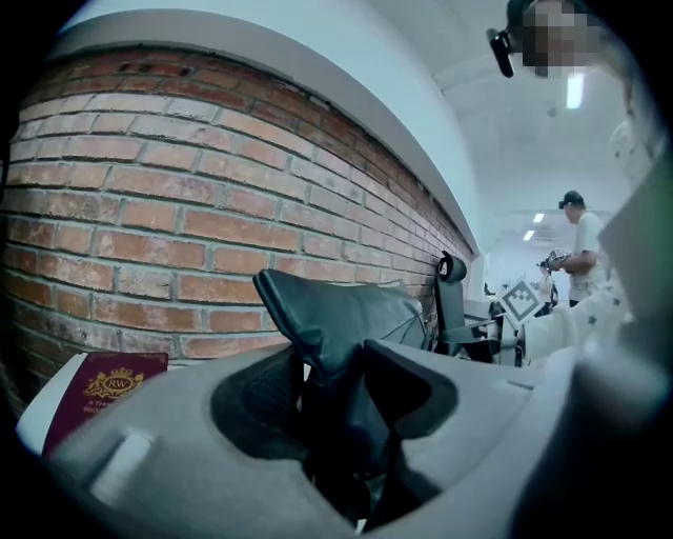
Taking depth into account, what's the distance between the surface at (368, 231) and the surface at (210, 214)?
16.3 inches.

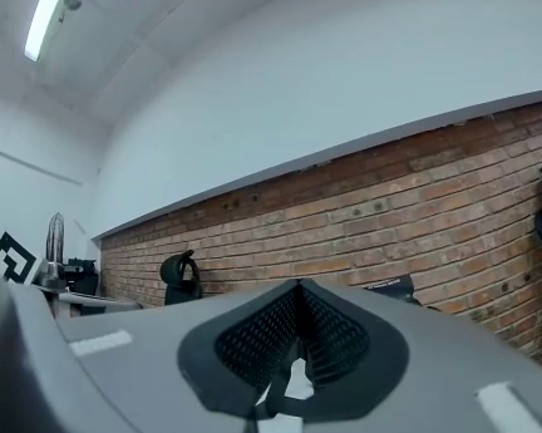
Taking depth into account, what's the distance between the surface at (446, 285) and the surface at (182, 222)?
53.4 inches.

